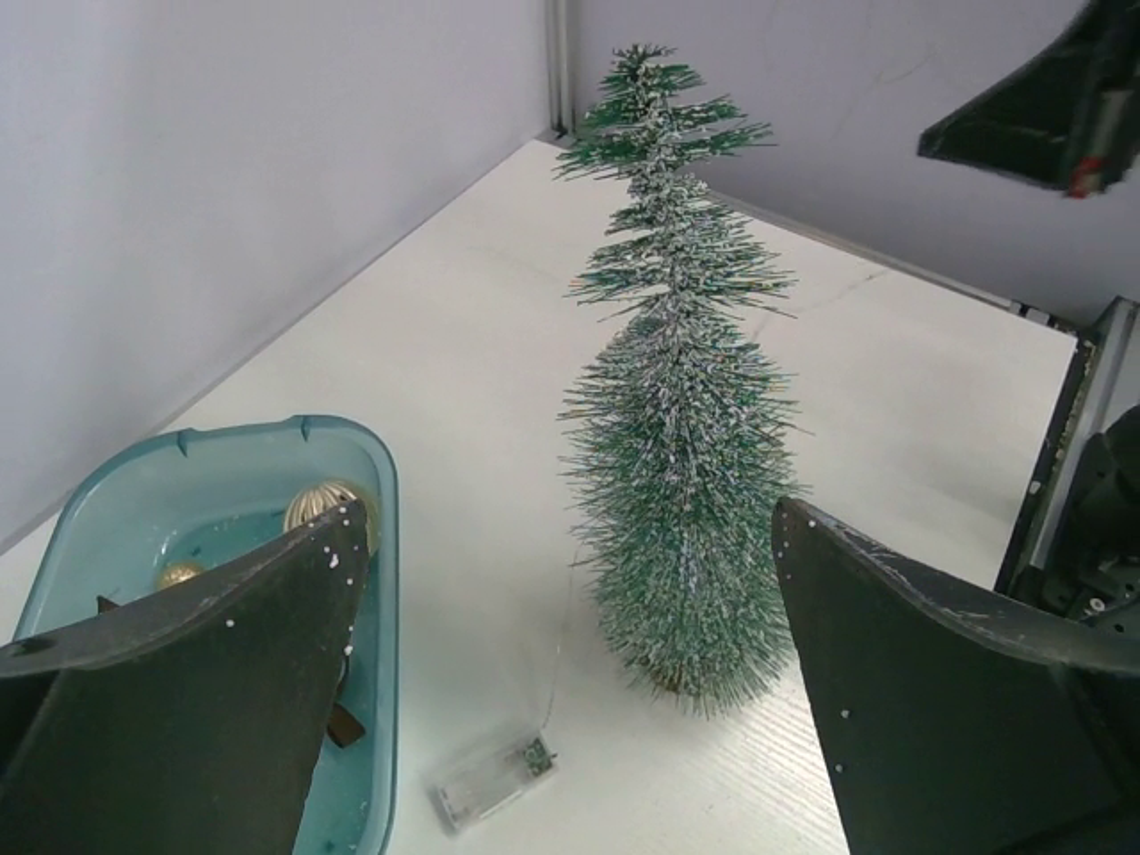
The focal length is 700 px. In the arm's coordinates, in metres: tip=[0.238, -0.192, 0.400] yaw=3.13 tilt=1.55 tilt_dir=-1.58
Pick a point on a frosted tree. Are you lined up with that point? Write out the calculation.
Frosted tree: at (679, 414)
Where the gripper would land if lowered straight down: (595, 828)
Gap right in the image ≈ 0.041 m
Gap up in the image ≈ 0.103 m
Image right, in the arm's axes = (cos(yaw), sin(yaw)) = (cos(3.13), sin(3.13)) = (-1.000, 0.012)
Image up, in the arm's axes = (-sin(yaw), cos(yaw)) = (-0.012, -1.000)
Move = gap right × image right + gap up × image up = 0.041 × (-1.000, 0.012) + 0.103 × (-0.012, -1.000) = (-0.042, -0.103) m
Goal = tip + move = (0.238, -0.192) + (-0.042, -0.103) = (0.196, -0.295) m
Distance to move = √((-0.042)² + (-0.103)²) = 0.111 m
Lined up (within 0.02 m)? 0.111 ≥ 0.02, so no
